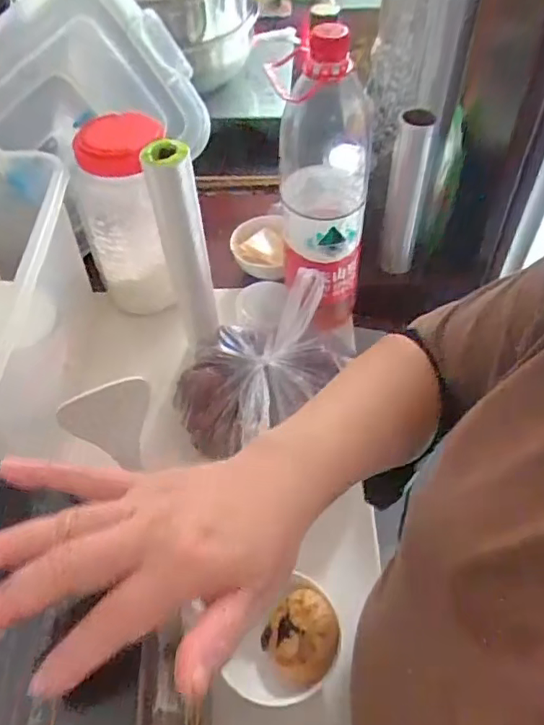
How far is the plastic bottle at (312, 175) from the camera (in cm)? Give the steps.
Endpoints: (306, 24), (335, 327)
Physical size ≈ 30.5 cm
Size in the image = √((335 - 306)² + (327 - 24)²) = 304 px
Focal length ≈ 560 px
Depth = focal length · physical size / size in the image = 560 · 30.5 / 304 = 56.2 cm
